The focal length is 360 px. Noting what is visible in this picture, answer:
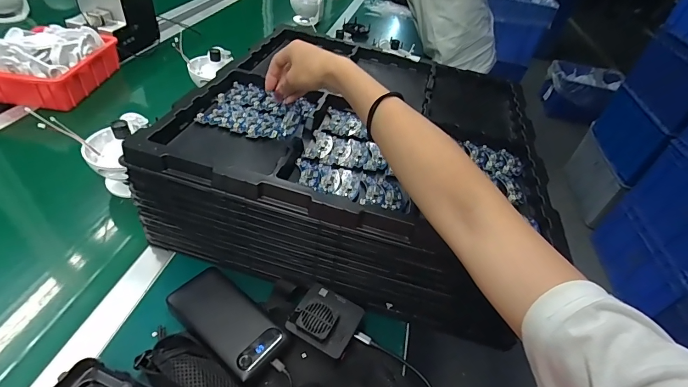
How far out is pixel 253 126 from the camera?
51.9 cm

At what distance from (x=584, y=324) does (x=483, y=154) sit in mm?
375

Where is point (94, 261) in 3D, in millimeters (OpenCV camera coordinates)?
(-676, 185, 983)

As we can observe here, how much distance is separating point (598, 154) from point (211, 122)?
1982 millimetres

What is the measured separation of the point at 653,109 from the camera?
1503mm

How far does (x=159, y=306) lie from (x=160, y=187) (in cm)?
15.3

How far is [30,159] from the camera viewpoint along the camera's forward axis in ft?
2.636

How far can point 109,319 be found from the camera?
0.467 meters

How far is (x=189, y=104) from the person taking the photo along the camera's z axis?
1.650 feet

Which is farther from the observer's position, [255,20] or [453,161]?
[255,20]

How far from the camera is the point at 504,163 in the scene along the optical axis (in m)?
0.536

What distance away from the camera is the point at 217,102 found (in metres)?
0.552

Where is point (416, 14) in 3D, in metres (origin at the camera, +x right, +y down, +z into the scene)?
(0.234, -0.572, 1.139)

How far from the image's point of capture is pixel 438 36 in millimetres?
1125

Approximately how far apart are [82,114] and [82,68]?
0.099 metres

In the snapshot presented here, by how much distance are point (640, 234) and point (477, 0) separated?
44.97 inches

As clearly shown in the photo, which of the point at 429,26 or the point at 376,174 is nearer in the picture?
the point at 376,174

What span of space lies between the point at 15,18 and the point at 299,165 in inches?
45.06

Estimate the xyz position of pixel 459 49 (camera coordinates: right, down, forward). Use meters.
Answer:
(0.367, -0.456, 1.129)

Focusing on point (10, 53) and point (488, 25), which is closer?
point (10, 53)

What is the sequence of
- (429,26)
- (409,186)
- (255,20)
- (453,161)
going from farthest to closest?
(255,20) > (429,26) > (409,186) > (453,161)

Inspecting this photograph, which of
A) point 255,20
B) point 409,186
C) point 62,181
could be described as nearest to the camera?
point 409,186

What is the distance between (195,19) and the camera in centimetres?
126.3
